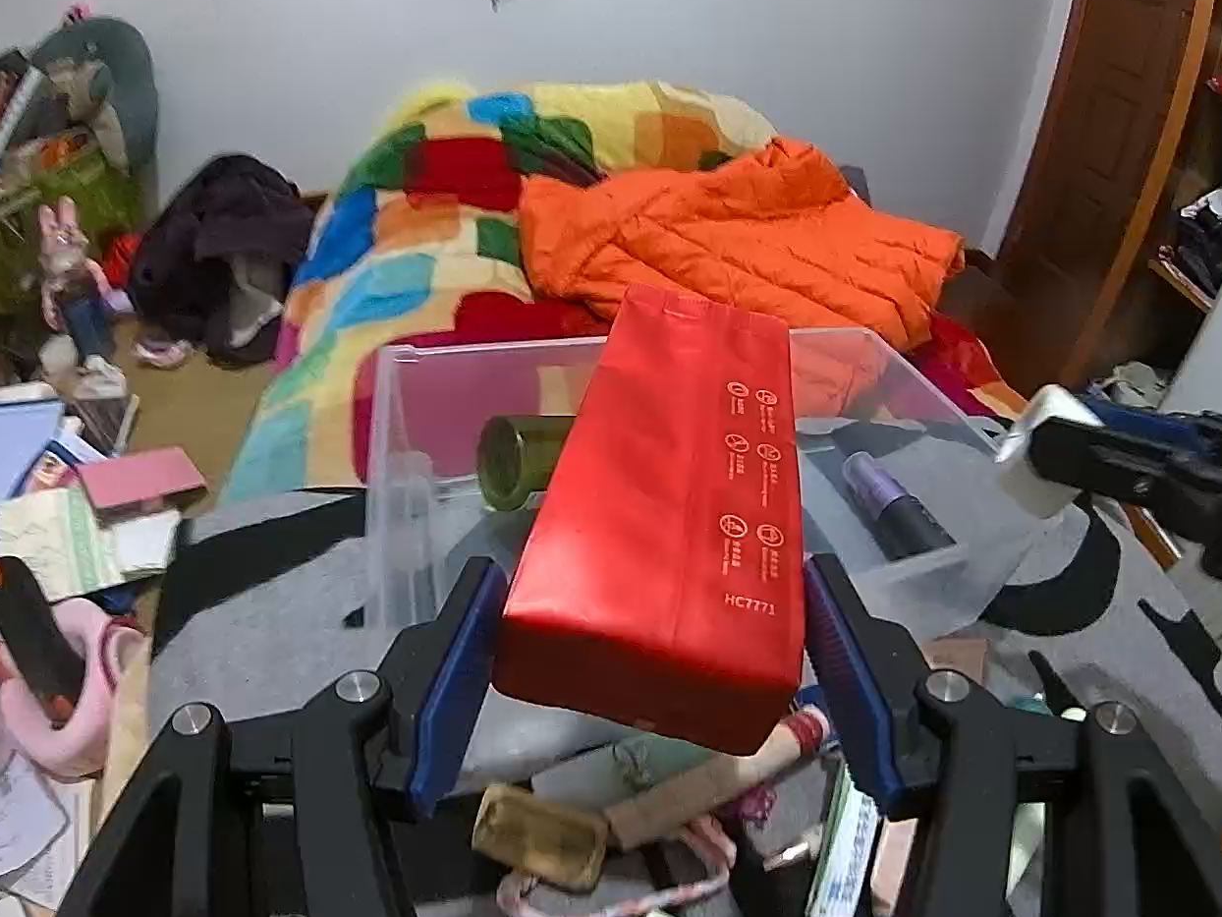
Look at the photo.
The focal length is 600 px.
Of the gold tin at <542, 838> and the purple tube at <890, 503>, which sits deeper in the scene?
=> the purple tube
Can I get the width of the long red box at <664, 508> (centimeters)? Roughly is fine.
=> 5 cm
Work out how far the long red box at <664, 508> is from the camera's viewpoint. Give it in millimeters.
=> 116 mm
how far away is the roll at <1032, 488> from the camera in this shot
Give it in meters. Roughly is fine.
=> 0.16 m
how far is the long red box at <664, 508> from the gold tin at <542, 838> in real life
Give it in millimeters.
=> 117 mm
